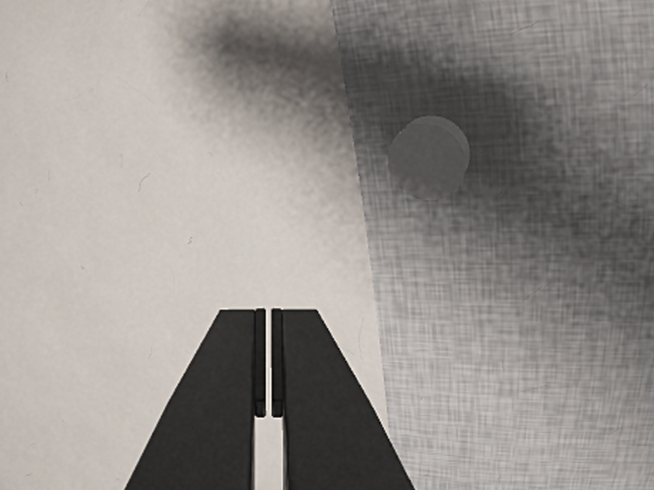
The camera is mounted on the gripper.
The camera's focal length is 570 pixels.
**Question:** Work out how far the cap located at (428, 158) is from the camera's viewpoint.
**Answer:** 20.0 centimetres.

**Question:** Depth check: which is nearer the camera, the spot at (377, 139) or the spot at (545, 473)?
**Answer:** The spot at (377, 139).

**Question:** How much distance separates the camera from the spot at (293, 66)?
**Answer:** 21.9 centimetres.

